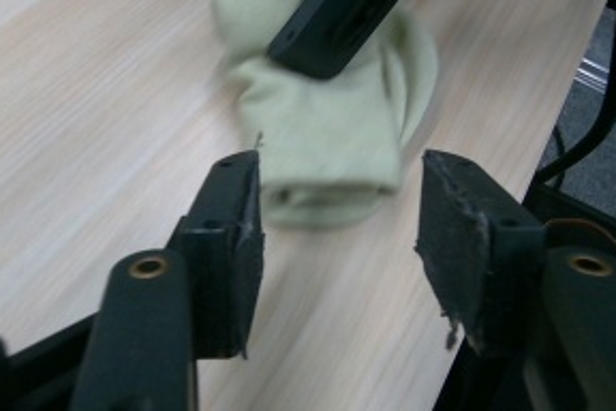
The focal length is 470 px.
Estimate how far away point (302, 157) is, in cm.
14.3
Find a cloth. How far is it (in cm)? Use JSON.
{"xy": [332, 127], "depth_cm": 15.0}
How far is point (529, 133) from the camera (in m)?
0.177
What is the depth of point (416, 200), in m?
0.157
